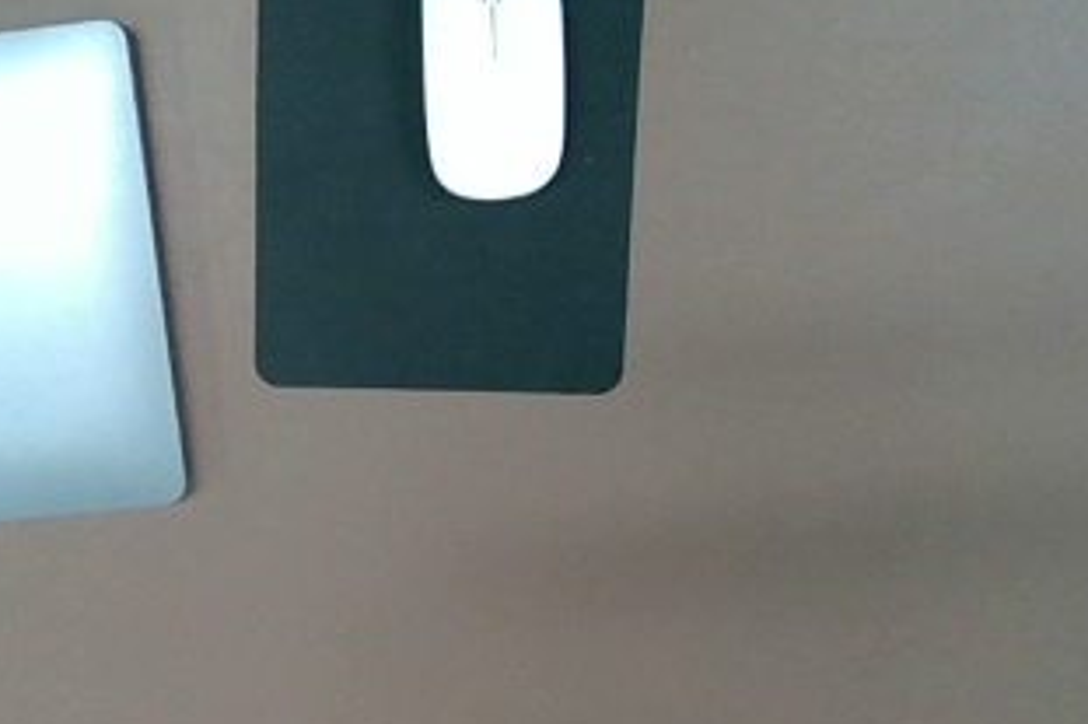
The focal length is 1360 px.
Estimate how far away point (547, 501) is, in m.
0.621
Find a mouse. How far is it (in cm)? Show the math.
Position in the image: (495, 64)
Opposite edges: (426, 62), (566, 56)
Span in the image = sqrt((566 - 426)^2 + (62 - 56)^2) = 140 px
Actual span: about 5.8 cm
Distance from the camera = focal length * actual span / span in the image = 1360 * 5.8 / 140 = 56.3 cm
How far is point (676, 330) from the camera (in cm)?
60.3
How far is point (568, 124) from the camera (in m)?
0.587
